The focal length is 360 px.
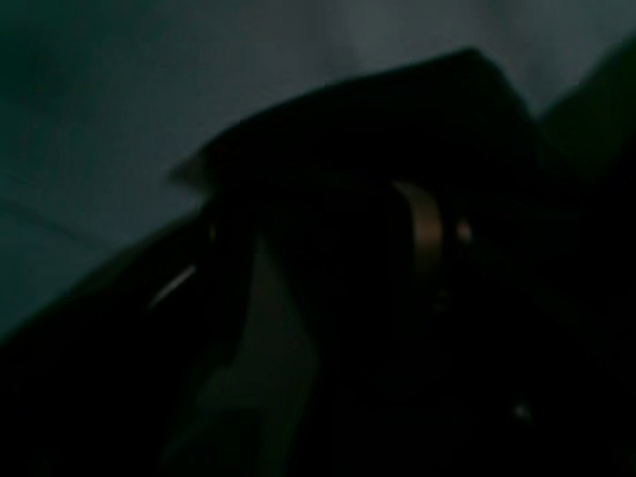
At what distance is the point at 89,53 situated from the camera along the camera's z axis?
104 millimetres

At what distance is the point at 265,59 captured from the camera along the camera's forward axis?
0.345 ft

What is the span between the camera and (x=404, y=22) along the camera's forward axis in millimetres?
104

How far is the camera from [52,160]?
0.354ft

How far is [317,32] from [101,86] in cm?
6.4

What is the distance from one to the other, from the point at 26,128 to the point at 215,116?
0.179 feet

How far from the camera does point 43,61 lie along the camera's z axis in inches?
4.12

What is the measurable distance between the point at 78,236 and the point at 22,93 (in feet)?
0.14

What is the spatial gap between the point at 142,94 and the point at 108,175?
2.6 centimetres

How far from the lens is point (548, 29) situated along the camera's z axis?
0.345 ft

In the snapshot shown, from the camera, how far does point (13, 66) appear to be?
10.5 centimetres

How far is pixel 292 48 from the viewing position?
0.10m

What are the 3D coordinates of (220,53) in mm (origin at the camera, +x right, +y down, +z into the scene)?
(-28, -53, 105)

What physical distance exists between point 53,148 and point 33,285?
0.140ft

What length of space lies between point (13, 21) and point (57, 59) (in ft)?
0.05

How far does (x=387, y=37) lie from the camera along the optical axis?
104mm

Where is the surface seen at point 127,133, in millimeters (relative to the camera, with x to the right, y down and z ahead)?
(-56, -31, 108)

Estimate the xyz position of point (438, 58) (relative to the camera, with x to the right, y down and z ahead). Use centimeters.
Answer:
(3.5, -5.3, 10.5)
